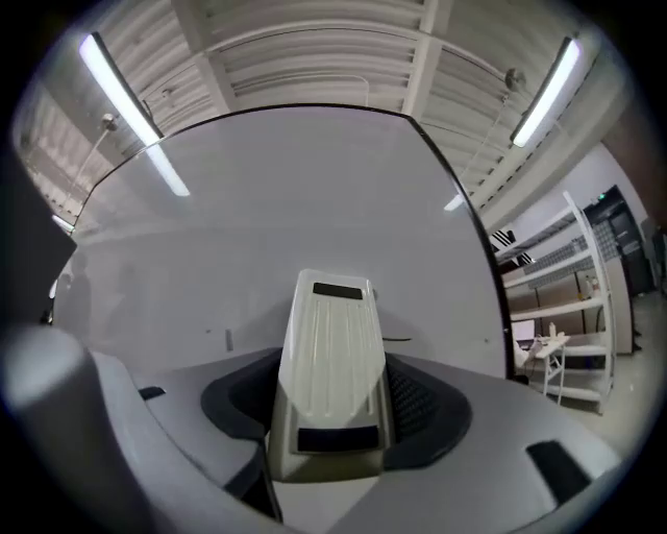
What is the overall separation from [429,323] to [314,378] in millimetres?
107

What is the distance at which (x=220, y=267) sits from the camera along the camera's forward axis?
122mm

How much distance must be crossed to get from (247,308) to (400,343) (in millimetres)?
124

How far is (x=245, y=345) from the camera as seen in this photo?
104 millimetres

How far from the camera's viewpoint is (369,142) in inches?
7.98

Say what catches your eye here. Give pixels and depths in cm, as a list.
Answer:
- eraser (327, 365): 6.8 cm

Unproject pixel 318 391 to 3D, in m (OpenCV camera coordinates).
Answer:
(-0.007, 0.054, 0.059)

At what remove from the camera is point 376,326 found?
0.087 metres

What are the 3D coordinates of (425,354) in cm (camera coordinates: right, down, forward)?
(7.5, 7.0, 11.1)

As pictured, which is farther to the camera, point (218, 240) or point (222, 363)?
point (218, 240)

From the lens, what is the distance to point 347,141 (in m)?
0.198

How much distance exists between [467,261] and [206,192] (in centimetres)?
31.4

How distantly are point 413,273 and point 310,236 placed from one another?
99mm

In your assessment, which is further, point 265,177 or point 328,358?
point 265,177

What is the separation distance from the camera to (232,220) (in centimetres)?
13.9

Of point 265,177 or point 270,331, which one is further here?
point 265,177

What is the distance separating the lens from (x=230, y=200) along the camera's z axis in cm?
14.7

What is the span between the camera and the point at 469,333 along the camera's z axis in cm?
11.8
